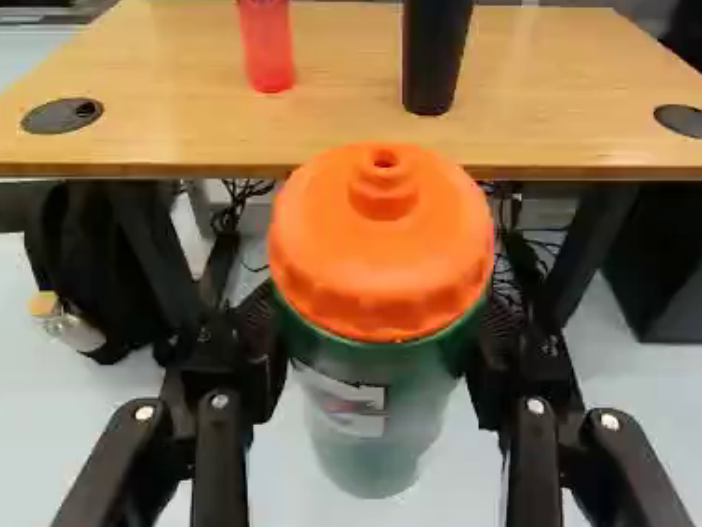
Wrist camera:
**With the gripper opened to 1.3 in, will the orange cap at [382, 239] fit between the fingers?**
No.

